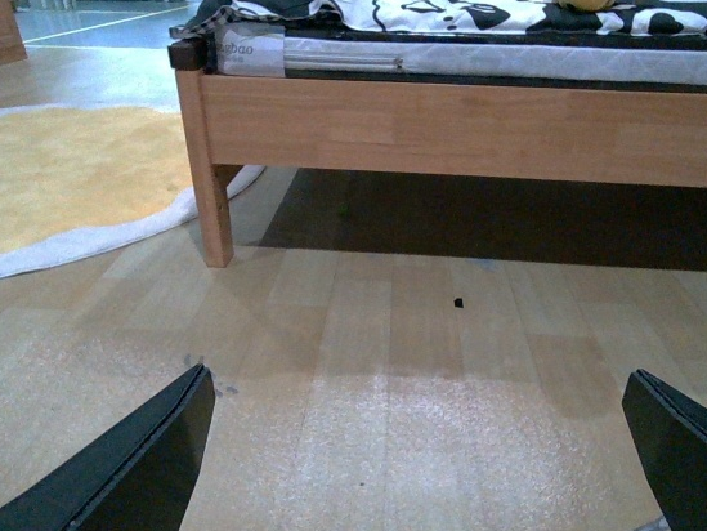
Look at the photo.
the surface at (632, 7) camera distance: 34 inches.
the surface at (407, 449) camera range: 28 inches.
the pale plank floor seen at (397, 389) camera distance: 32 inches.
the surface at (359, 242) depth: 49 inches.
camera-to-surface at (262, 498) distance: 25 inches.
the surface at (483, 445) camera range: 29 inches.
